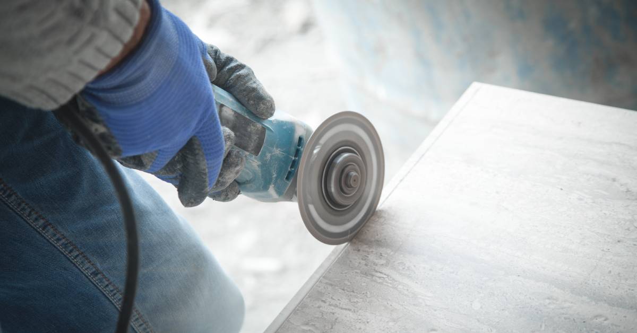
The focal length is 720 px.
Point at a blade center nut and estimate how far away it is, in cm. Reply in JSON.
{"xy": [344, 178], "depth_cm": 64.5}
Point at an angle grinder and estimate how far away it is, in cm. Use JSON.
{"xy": [310, 166], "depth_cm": 62.8}
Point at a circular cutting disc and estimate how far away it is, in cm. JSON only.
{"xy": [341, 177], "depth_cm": 64.5}
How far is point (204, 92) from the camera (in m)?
0.548
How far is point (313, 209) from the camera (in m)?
0.638
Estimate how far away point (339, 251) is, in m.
0.656
